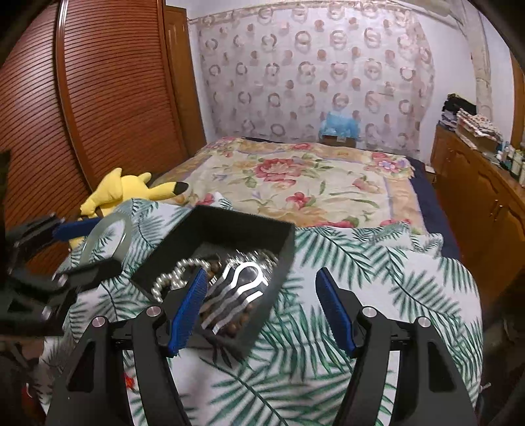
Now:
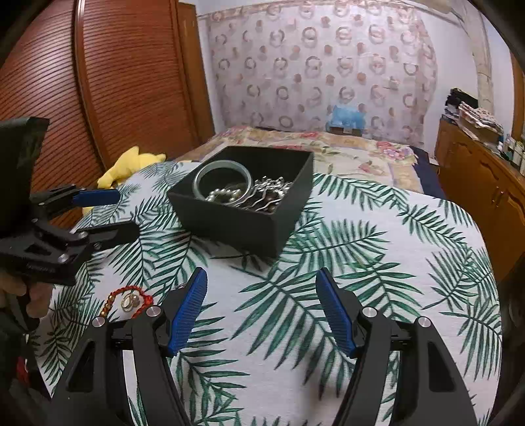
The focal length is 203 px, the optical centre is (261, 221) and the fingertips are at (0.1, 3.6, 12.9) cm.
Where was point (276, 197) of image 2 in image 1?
[250, 278]
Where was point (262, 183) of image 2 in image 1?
[237, 257]
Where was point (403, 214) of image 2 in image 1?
[396, 289]
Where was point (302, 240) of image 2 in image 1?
[275, 333]
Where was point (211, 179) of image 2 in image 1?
[178, 256]
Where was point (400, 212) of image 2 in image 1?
[393, 286]
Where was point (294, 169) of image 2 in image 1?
[274, 244]
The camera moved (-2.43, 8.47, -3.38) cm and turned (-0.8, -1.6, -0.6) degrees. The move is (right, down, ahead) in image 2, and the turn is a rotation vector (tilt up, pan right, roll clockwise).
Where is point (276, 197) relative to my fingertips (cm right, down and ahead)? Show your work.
Same point in image 1: (250, 278)
Lens distortion: small
Without the rotation = (250, 278) rotated by (0.8, 1.6, 0.6) degrees = (255, 275)
Parallax in y = 275 − 197 = 78 px
Pixels from centre = 275 − 221 = 54 px
Depth = (focal length × move down − pixels from centre × move ahead) / parallax = (203 × 8.47 − 54 × (-3.38)) / 78 = (1719.41 − (-182.52)) / 78 = 1901.93 / 78 = 24.4 cm
Right of the camera = (x − centre x) × depth / focal length = (276 − 261) × 24.4 / 203 = 1.8 cm
Down from the camera = (y − centre y) × depth / focal length = (197 − 221) × 24.4 / 203 = -2.9 cm
Offset = (right, down, depth) − fingertips = (1.8, -2.9, 24.4) − (0.1, 3.6, 12.9) = (1.7, -6.5, 11.5) cm
Would closing now pinch that exact spot? no
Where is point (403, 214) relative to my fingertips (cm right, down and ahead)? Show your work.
Same point in image 1: (396, 289)
Lens distortion: too large to triangulate
Depth ≈ 21.0 cm
Right of the camera ≈ 17.9 cm
Down from the camera ≈ -0.8 cm
Offset = (right, down, depth) − fingertips = (17.9, -0.8, 21.0) − (0.1, 3.6, 12.9) = (17.8, -4.4, 8.1) cm
Would closing now pinch that exact spot? no
